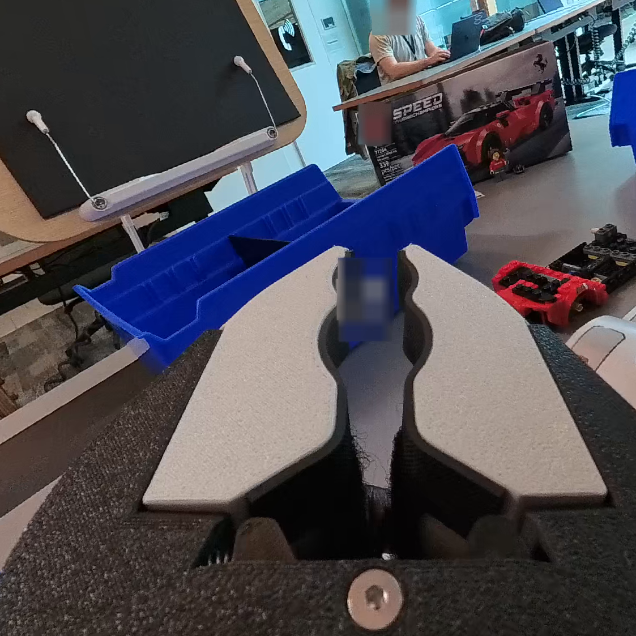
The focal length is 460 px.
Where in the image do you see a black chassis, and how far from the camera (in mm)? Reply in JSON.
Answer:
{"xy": [610, 256], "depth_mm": 304}

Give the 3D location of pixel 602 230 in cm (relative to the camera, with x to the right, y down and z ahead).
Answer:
(22.3, -6.9, 32.3)

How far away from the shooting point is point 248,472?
0.07 metres

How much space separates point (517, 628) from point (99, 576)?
0.05m

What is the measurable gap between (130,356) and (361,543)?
41.5 centimetres

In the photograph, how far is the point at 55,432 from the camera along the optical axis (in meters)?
0.45

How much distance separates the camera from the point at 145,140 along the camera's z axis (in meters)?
0.45

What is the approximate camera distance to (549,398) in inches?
2.96

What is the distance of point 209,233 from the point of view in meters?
0.47

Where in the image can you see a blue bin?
(245, 268)

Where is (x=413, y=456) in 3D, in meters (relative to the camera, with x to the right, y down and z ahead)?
(0.016, 0.022, 0.074)

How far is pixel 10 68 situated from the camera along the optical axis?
411 mm

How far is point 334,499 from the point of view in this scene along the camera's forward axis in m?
0.08

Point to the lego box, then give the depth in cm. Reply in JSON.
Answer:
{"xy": [481, 115], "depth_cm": 55.8}

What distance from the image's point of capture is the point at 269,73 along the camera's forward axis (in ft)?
1.70

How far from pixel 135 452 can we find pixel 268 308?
39mm
